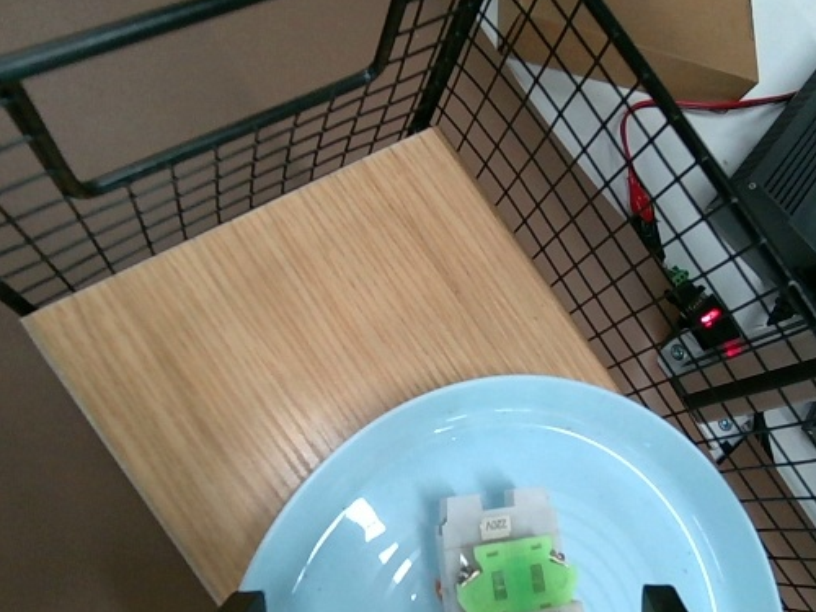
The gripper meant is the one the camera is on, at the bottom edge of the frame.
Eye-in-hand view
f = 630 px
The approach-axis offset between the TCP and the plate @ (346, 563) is 2.9 centimetres.
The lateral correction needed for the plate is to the left.
